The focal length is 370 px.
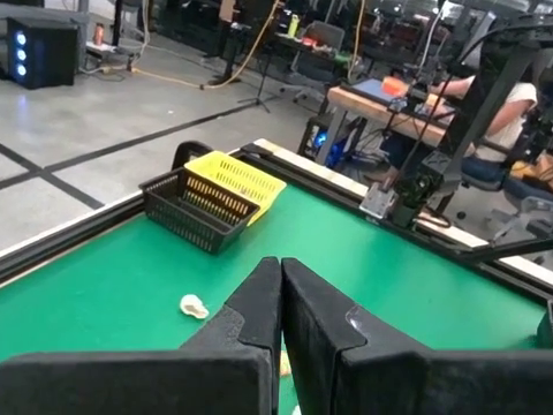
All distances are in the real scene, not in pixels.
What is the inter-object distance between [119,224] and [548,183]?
3129 mm

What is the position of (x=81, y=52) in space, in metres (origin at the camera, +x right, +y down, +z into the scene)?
(-1.631, -1.294, 2.976)

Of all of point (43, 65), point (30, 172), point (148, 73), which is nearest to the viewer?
point (30, 172)

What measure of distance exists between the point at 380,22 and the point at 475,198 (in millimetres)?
1950

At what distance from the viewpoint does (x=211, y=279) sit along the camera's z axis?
0.48 m

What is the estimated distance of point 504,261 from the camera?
30.43 inches

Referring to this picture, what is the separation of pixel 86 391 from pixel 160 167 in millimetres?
2369

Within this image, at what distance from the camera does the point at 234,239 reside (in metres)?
0.55

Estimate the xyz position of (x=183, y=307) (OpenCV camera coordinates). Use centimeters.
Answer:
(-10.7, 11.5, 42.0)

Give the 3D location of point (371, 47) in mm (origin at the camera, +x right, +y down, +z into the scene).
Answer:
(949, -1612, 3858)

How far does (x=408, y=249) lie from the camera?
2.366 ft

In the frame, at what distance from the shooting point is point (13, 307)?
349mm

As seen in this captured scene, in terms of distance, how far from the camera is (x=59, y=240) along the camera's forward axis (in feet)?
1.40

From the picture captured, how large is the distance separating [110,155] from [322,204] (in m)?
1.84

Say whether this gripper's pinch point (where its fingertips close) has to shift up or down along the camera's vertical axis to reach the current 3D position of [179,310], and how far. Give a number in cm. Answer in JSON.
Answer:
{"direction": "down", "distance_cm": 9.8}

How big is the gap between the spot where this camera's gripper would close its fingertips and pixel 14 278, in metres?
0.39

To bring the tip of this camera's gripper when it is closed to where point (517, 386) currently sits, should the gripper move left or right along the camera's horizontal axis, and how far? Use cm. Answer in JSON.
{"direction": "right", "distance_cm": 2.2}

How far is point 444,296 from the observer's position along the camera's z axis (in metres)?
0.63

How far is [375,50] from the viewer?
3.85m

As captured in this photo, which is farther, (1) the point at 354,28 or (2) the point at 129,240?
(1) the point at 354,28

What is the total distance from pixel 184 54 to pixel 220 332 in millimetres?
5159

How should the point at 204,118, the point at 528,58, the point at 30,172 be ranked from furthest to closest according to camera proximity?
the point at 204,118 → the point at 30,172 → the point at 528,58

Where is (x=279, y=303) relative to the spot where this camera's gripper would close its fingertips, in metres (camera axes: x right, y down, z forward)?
(0.000, 0.000, -0.031)

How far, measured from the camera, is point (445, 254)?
2.415 feet

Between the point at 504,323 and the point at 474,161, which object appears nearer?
the point at 504,323

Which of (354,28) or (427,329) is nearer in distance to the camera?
(427,329)

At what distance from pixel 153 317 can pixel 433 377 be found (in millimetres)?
406
